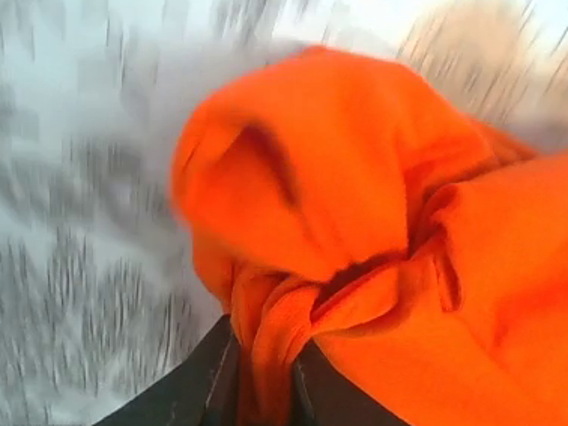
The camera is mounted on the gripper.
The point at [154, 77] to the point at [23, 417], how far in centimeters? Digits only.
10.5
i need the depth for the point at [459, 114]
In centimeters, please. Digits only.
15.2
what is distance of the point at [435, 143] to the camera
In centimeters, please. Digits only.
15.2
